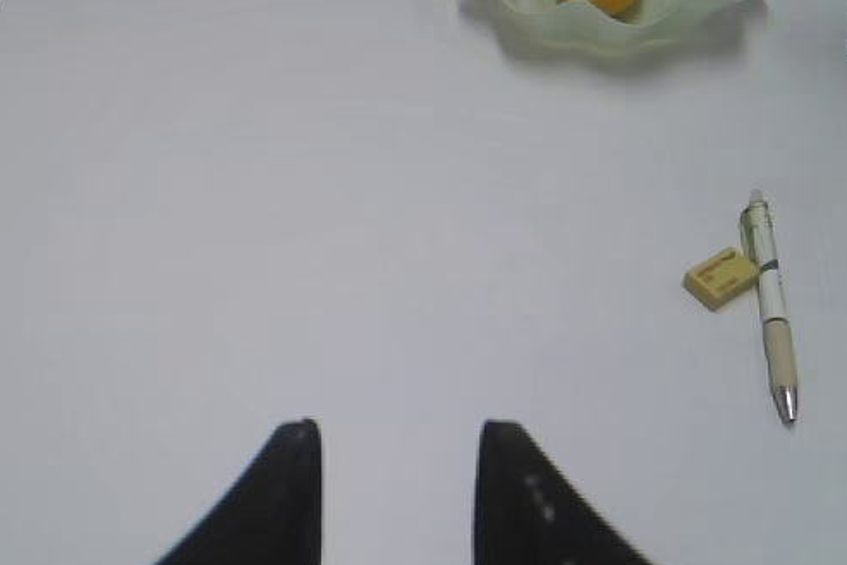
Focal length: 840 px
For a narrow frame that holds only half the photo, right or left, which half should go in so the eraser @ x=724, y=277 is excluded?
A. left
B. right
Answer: A
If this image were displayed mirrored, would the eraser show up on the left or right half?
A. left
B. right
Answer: A
